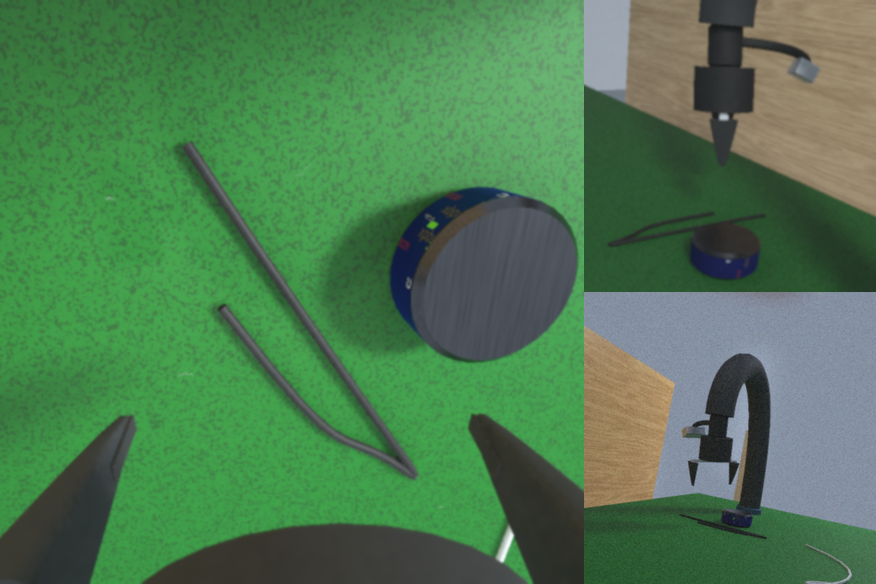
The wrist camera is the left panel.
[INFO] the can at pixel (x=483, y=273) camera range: 212 mm.
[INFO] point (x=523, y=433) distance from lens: 306 mm.
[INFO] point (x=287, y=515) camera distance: 296 mm.
